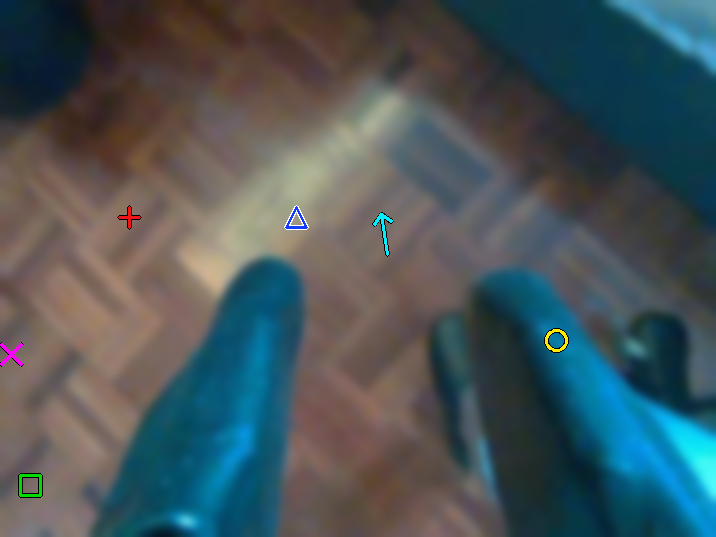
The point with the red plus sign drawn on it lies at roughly 695 millimeters from the camera.
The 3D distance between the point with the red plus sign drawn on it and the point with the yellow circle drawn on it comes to 717 millimeters.
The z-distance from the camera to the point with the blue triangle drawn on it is 673 millimeters.
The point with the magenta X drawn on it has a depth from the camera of 718 millimeters.
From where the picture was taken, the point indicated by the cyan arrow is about 664 millimeters away.
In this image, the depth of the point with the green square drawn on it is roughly 718 millimeters.
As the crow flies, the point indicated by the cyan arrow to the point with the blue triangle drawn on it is 114 millimeters.
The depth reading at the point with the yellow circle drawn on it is 72 millimeters.
